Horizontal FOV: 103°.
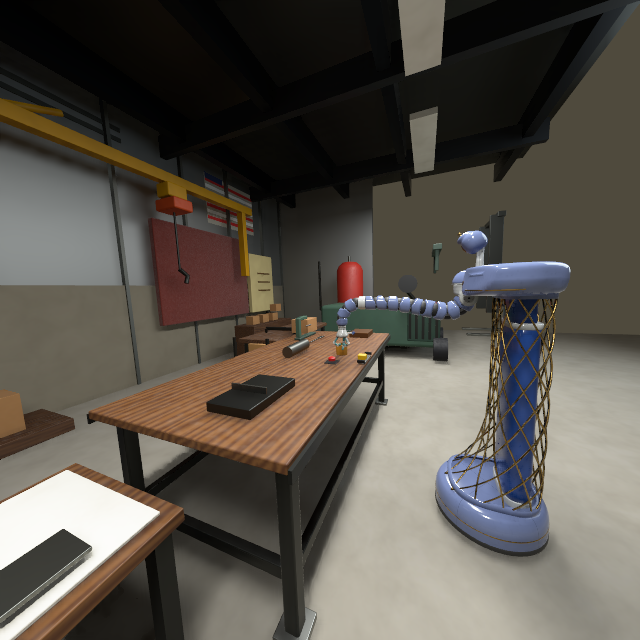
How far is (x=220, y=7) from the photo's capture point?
2.642m

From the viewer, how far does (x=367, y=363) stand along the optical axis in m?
1.948

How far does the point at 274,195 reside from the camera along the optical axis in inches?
253.73

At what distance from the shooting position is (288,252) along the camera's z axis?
800.3 centimetres

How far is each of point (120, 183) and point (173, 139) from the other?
111.2cm

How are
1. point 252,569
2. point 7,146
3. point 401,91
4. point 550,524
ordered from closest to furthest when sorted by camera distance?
point 252,569
point 550,524
point 7,146
point 401,91

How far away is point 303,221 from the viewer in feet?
25.190

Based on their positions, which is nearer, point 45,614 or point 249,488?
point 45,614

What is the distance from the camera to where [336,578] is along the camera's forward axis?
1247mm

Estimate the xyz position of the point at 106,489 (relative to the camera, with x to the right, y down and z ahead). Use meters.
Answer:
(-0.826, 0.656, 0.974)

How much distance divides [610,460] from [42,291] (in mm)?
5965

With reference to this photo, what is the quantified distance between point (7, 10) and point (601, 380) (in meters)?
8.028

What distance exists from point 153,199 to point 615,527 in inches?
249.65

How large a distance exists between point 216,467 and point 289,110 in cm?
432.4

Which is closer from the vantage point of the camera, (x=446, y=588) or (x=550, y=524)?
(x=446, y=588)

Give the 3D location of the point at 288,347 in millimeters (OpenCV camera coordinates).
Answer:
(-263, 229, 2099)

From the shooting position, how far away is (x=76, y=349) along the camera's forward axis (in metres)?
3.379

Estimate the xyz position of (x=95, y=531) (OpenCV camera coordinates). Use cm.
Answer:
(-71.4, 67.2, 80.0)

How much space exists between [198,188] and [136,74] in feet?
4.923

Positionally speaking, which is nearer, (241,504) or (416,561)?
(416,561)

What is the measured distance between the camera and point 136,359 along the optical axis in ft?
13.304

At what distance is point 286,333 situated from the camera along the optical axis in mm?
3603

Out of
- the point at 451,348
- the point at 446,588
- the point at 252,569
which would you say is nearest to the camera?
the point at 446,588
